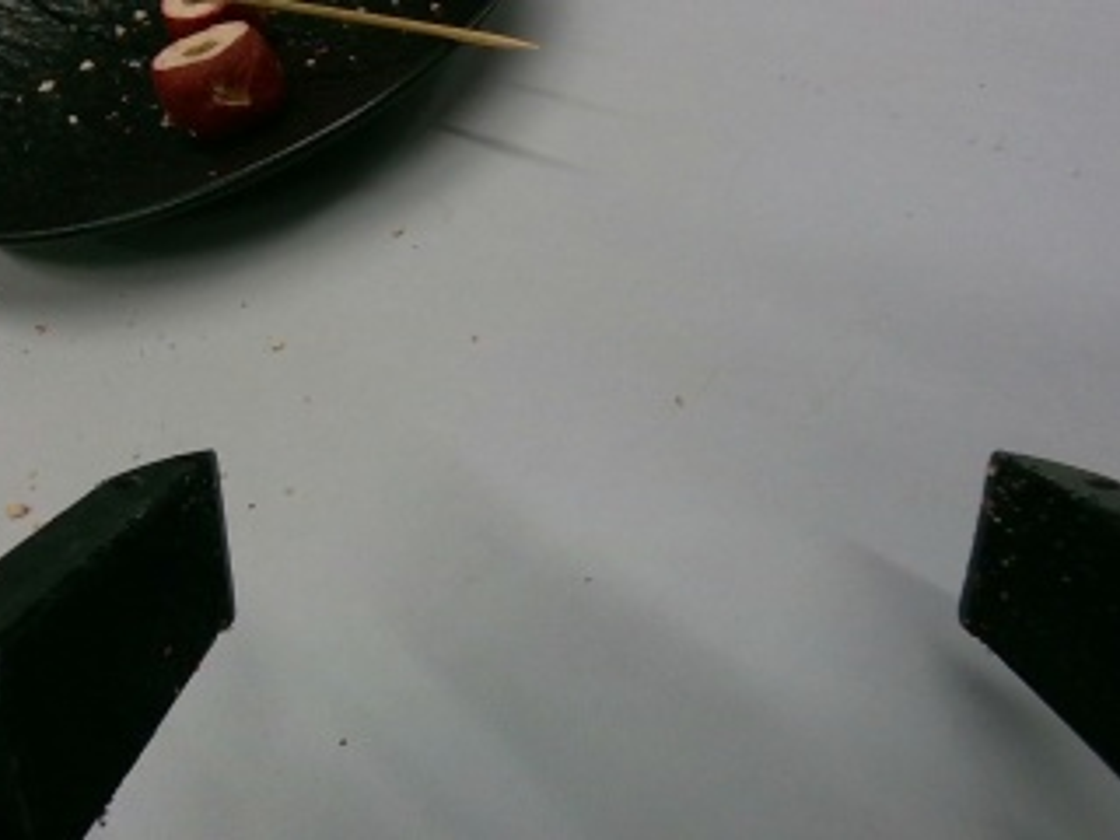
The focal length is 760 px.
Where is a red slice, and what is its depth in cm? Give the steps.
Location: (218, 71)
Edges: (164, 104), (274, 57)
Size in the image = √((274 − 164)² + (104 − 57)²) = 120 px
Actual size ≈ 2.9 cm
Distance from the camera = focal length × actual size / size in the image = 760 × 2.9 / 120 = 18.4 cm
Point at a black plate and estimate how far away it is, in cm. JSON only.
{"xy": [8, 159], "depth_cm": 21.3}
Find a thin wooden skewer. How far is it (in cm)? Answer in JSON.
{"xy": [491, 40], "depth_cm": 18.3}
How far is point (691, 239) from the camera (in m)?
0.156
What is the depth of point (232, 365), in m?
0.163
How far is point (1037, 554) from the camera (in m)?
0.076
